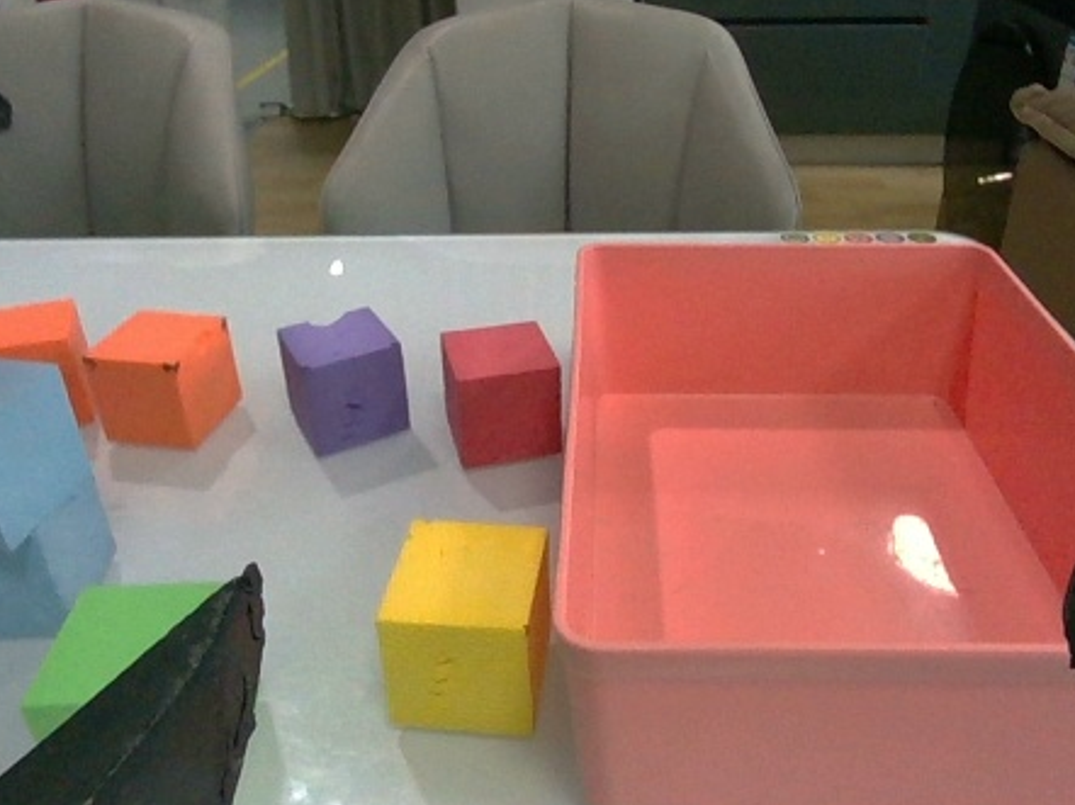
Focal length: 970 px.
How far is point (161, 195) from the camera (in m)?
1.057
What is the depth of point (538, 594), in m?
0.391
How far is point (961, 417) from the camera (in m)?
0.591
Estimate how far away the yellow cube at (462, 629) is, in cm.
40.0
